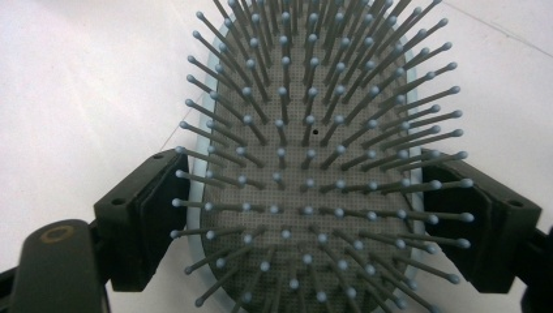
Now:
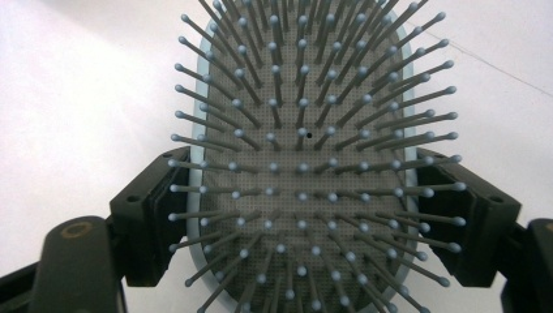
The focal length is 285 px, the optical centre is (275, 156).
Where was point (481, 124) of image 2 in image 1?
[535, 126]
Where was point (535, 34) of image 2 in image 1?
out of view
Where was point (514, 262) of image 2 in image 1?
on the gripper
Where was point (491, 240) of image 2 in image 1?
on the gripper
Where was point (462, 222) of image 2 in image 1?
on the gripper
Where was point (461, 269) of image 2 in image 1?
on the gripper
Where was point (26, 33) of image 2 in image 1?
out of view
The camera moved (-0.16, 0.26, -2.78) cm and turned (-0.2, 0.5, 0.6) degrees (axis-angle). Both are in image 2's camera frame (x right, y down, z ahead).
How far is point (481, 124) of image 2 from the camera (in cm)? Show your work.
In image 1: (535, 126)
Lens distortion: small
Corrected for the turn = (535, 126) rotated by (0.2, -0.5, -0.6) degrees = (530, 123)
Shift in x = 530 - 481 = 49 px
Pixels from centre = 530 - 275 = 255 px
Depth = (focal length · move right - pixels from centre · move ahead) / shift = (285 · (-0.16) - 255 · (-2.78)) / 49 = (-45.6 - (-708.9)) / 49 = 663.3 / 49 = 13.5 cm
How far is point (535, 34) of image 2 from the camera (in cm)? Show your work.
In image 1: out of view, so can't triangulate
Depth by eye ≈ 14.6 cm
